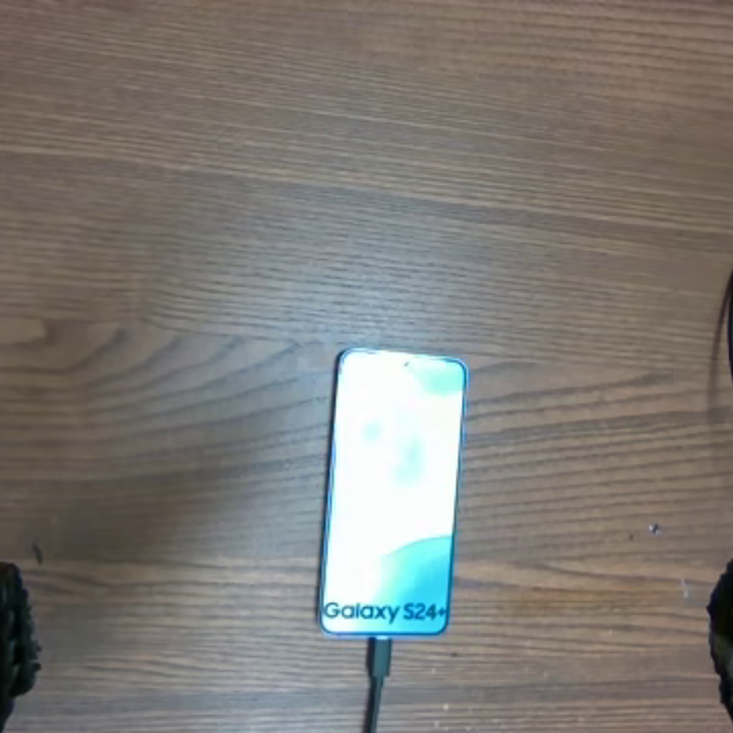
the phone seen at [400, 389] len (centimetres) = 15.7
